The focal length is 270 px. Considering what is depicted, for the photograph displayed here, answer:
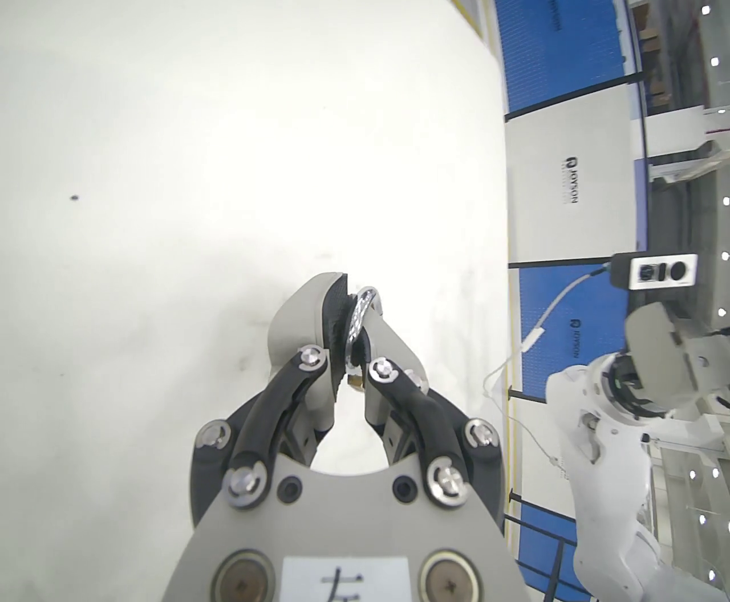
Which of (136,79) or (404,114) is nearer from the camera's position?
(136,79)

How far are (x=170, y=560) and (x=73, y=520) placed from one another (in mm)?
51

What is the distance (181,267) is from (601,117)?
2.976 m

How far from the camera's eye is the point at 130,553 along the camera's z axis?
0.106 metres

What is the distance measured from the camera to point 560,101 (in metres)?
2.037

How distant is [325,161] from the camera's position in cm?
17.1

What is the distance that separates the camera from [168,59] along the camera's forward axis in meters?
0.104

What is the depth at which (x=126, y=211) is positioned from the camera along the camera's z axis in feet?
0.327

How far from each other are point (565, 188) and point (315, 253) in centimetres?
282.8

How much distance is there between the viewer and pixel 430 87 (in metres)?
0.264

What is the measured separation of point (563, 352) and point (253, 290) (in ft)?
10.389

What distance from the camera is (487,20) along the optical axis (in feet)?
6.978

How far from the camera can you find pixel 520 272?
2.689 metres

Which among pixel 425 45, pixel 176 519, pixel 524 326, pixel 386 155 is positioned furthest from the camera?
pixel 524 326

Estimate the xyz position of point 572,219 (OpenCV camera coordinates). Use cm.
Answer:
(182.5, -68.5, 220.8)

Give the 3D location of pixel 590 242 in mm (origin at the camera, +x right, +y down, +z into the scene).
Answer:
(1958, -484, 2175)

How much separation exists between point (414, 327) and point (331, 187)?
0.154m

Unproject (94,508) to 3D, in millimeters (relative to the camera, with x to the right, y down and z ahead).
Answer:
(-102, 81, 96)

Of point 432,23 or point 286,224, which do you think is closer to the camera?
point 286,224

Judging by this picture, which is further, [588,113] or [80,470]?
[588,113]

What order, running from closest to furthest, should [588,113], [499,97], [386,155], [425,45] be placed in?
[386,155], [425,45], [499,97], [588,113]

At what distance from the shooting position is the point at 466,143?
334 mm

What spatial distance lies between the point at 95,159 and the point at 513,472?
13.437ft
